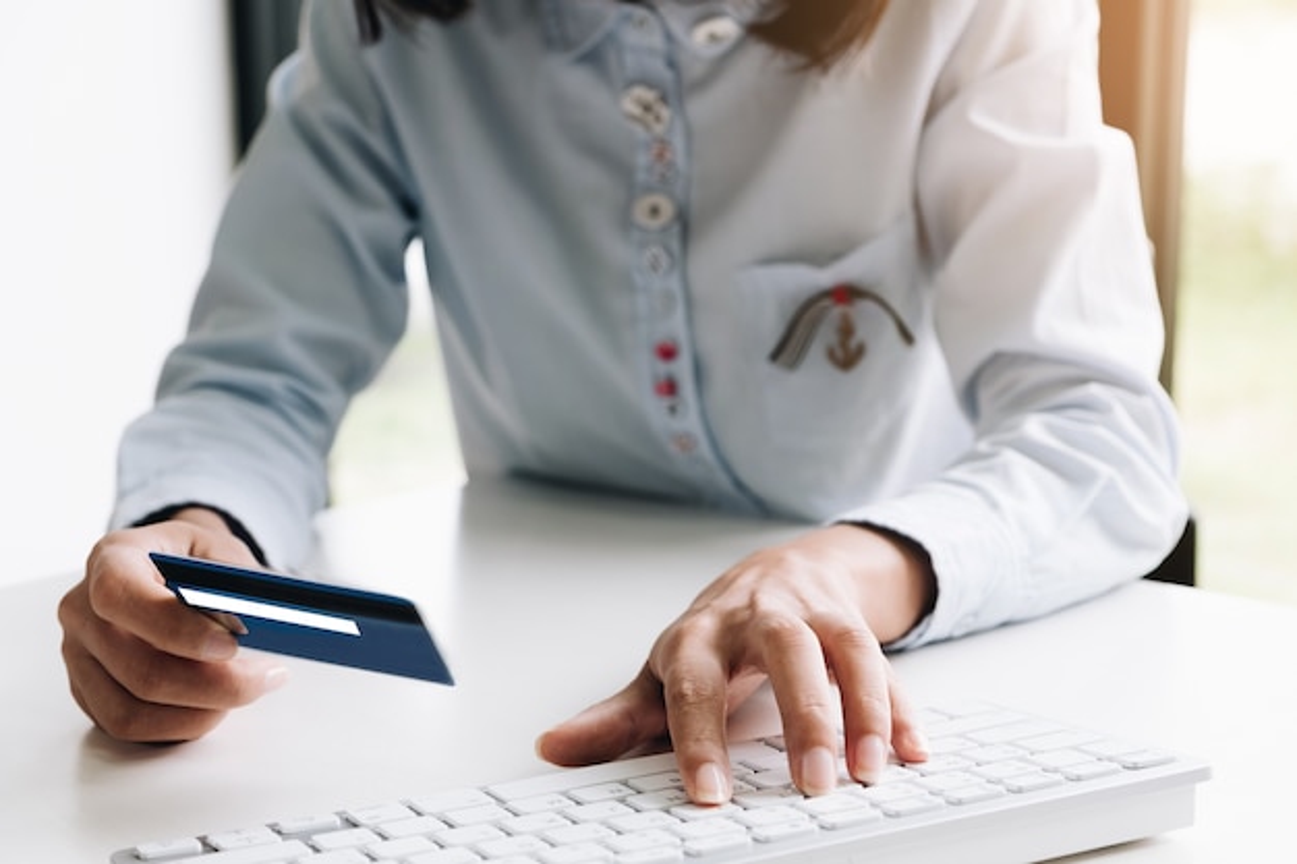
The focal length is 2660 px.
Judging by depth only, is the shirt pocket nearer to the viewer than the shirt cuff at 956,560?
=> No
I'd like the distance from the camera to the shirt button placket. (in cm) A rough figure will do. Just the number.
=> 121
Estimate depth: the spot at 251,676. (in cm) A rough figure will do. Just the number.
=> 90
